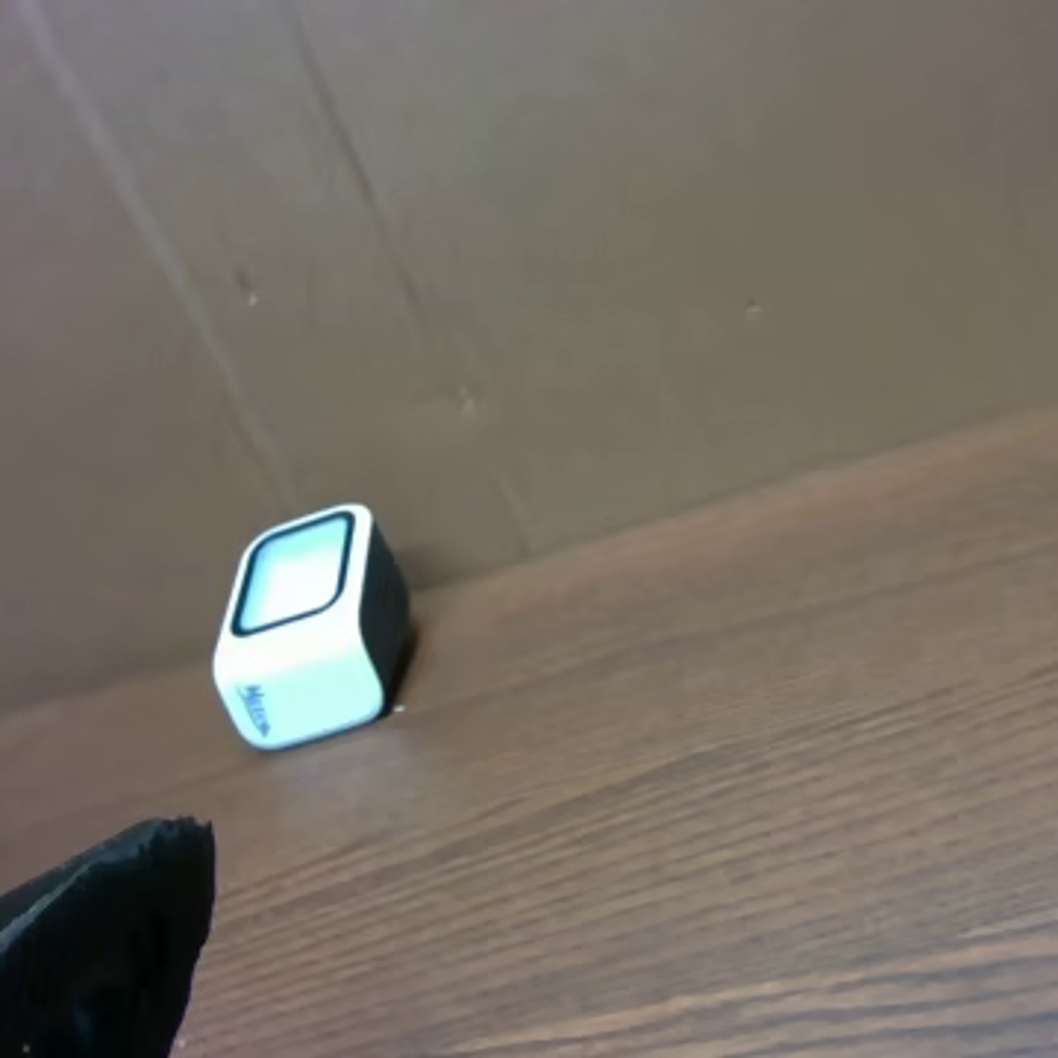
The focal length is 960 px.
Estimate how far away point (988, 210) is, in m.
0.556
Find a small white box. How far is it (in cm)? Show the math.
Position in the image: (312, 650)
Edges: (216, 656), (407, 596)
Span in the image = sqrt((407 - 216)^2 + (656 - 596)^2) = 200 px
Actual span: about 11.1 cm
Depth = focal length * actual span / span in the image = 960 * 11.1 / 200 = 53.3 cm
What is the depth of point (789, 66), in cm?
52.5
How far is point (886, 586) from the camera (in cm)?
47.7
